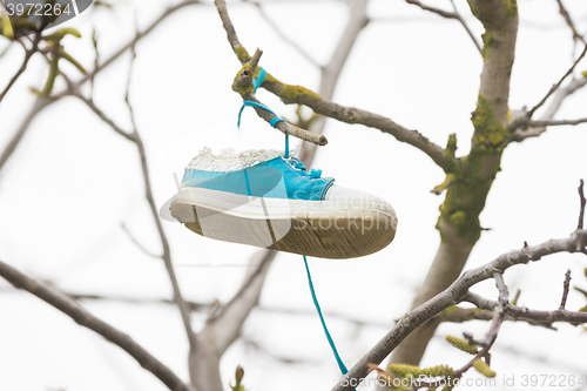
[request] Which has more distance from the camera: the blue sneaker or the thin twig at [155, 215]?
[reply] the thin twig
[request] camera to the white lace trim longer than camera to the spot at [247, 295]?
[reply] no
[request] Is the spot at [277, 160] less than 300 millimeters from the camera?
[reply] no
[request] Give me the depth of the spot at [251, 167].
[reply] approximately 818 millimeters
